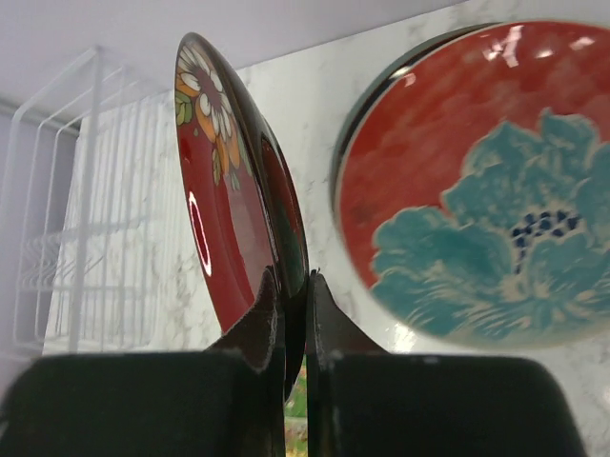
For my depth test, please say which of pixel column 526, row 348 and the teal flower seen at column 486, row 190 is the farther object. teal flower seen at column 486, row 190
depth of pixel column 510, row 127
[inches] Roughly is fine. 10
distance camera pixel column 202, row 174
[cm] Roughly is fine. 20
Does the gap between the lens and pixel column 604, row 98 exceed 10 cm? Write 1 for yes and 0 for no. 1
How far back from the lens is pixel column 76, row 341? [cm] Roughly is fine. 62
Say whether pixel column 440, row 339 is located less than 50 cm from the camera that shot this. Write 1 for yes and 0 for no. 1
